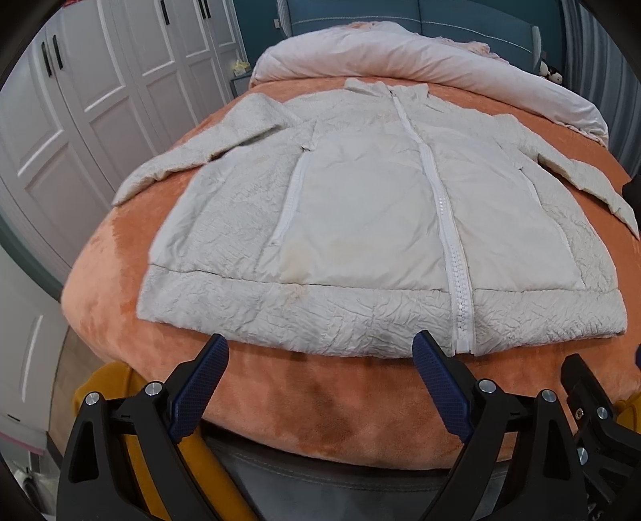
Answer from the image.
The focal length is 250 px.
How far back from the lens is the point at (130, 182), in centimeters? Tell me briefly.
The point at (130, 182) appears at a camera distance of 39.8 cm.
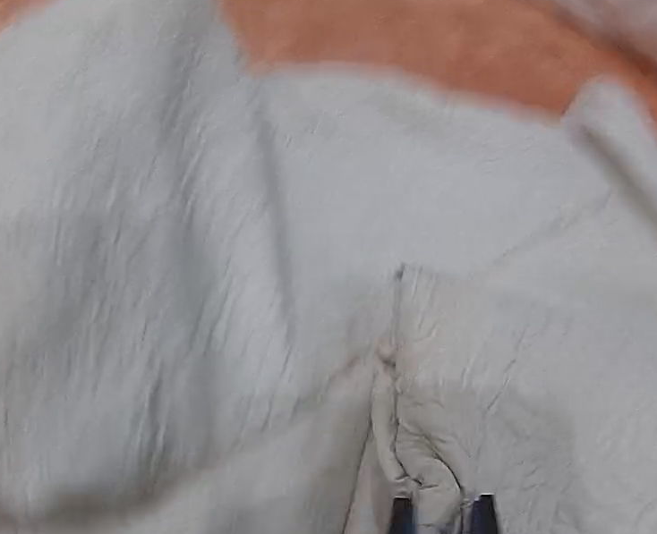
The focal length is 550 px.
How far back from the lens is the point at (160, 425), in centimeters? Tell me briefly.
The point at (160, 425) appears at a camera distance of 12.9 cm.
